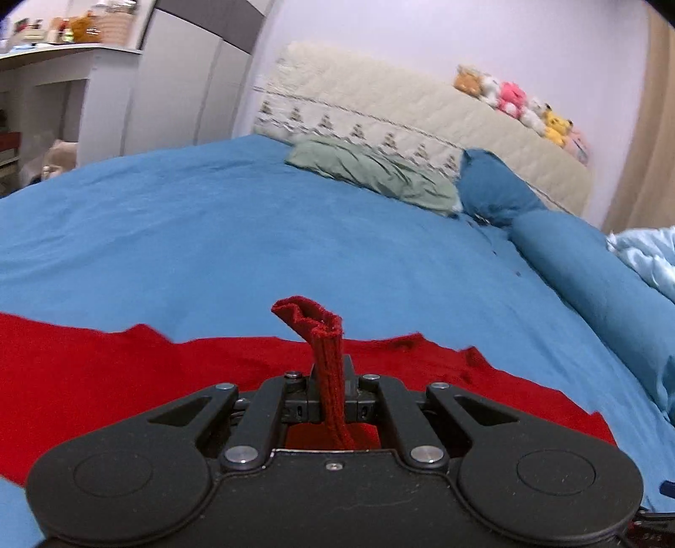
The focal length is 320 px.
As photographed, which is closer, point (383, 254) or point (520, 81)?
point (383, 254)

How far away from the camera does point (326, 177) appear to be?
1006 mm

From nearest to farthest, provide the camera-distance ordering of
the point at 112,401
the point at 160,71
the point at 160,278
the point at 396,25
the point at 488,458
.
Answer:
1. the point at 488,458
2. the point at 112,401
3. the point at 160,278
4. the point at 160,71
5. the point at 396,25

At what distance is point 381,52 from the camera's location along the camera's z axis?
4.014ft

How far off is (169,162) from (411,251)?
0.575m

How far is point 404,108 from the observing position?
126.0cm

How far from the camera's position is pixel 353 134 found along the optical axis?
1.312m

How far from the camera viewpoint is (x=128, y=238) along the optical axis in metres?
0.326

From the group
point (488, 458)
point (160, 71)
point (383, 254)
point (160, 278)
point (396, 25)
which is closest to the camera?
point (488, 458)

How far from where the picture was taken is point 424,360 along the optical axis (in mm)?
308

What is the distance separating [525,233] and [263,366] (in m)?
1.045

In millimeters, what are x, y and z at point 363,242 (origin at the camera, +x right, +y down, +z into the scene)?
(49, -85, 564)

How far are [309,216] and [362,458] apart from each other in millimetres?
558

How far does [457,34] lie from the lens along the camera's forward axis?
1160 millimetres

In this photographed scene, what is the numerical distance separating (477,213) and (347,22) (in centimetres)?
117.8

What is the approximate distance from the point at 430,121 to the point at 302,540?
154.9 cm

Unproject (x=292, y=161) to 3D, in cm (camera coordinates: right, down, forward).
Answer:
(-14.4, -42.6, 98.3)

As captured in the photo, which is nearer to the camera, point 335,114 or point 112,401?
point 112,401

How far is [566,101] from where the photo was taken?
121.0cm

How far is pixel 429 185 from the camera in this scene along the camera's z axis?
1046mm

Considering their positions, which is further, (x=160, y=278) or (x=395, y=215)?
(x=395, y=215)

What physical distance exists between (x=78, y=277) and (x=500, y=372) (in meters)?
0.469

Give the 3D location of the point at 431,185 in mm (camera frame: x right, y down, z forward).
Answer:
(343, -372, 1051)
